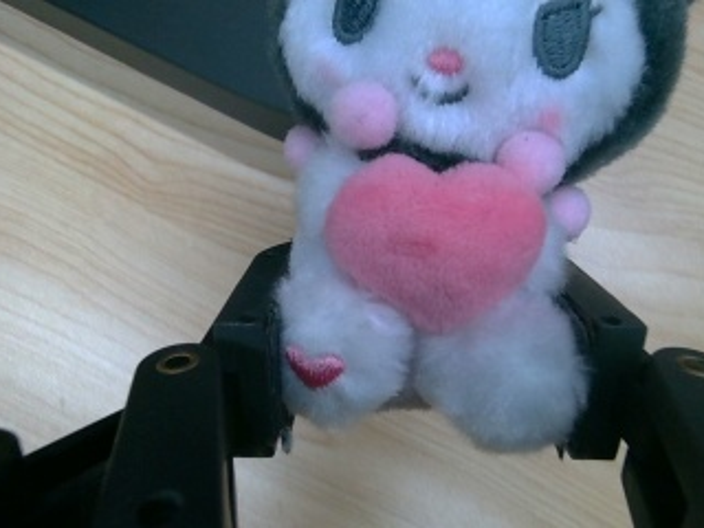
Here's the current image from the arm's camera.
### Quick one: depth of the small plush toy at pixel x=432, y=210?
54mm or so.

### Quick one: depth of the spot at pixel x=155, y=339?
181mm or so.

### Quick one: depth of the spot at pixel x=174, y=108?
192mm or so.

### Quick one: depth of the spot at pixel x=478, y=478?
179mm or so.

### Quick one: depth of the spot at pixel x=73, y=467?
64mm or so.

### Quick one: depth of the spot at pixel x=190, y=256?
186mm or so.

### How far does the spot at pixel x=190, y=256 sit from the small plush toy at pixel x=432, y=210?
That's roughly 150mm.

